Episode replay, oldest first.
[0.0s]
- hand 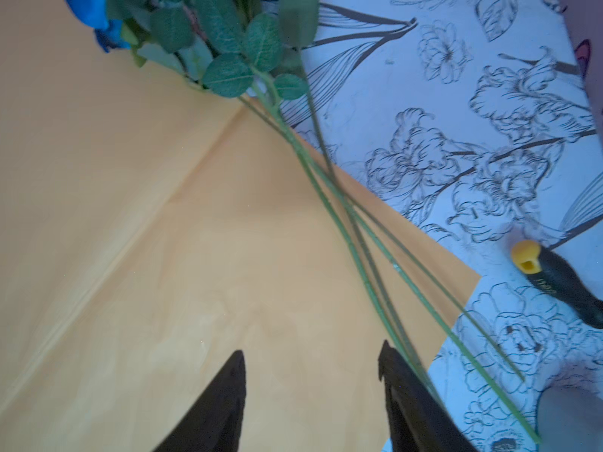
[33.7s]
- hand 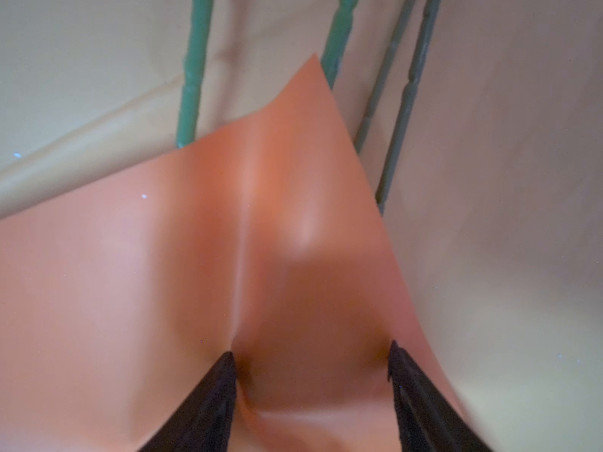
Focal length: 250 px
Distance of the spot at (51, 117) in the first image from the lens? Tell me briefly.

Its depth is about 25.0 cm.

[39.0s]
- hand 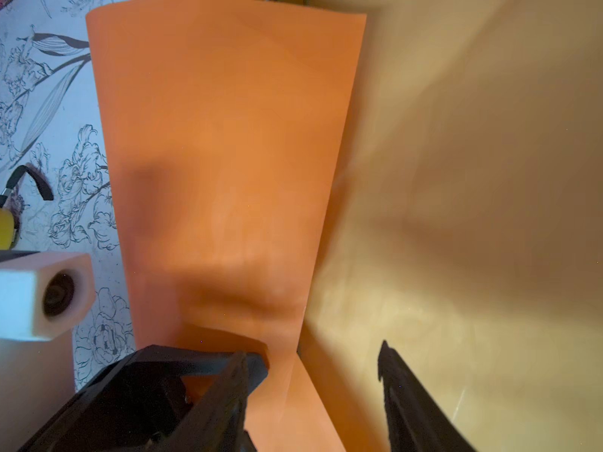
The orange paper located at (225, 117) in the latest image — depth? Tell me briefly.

15.1 cm or so.

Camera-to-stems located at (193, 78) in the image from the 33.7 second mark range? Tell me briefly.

Around 8.4 cm.

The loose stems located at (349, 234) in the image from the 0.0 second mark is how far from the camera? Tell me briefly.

23.6 cm or so.

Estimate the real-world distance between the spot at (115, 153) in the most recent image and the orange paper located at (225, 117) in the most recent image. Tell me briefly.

8.3 cm or so.

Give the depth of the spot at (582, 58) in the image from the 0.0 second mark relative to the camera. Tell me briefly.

It's 29.1 cm away.

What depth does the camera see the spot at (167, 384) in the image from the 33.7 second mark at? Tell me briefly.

Roughly 9.9 cm.

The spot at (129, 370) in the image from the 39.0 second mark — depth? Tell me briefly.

Around 15.7 cm.

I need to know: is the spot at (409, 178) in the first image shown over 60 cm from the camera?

No

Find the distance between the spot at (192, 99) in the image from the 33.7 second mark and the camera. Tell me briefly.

Close to 8.5 cm.

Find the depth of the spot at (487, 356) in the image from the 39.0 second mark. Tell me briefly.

Around 13.2 cm.

